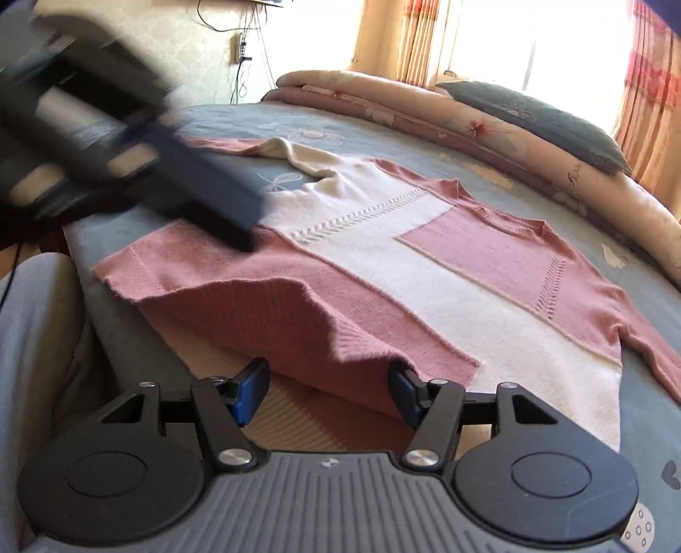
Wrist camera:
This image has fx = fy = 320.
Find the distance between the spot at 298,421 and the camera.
I'd estimate 0.156 meters.

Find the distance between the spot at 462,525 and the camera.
I'd estimate 0.037 meters.

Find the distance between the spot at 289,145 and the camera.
I'd estimate 0.468 meters.

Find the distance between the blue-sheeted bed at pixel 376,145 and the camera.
I'd estimate 0.705 meters.

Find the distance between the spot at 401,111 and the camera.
I'd estimate 0.985 meters.

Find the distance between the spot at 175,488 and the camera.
I'd estimate 0.044 meters.

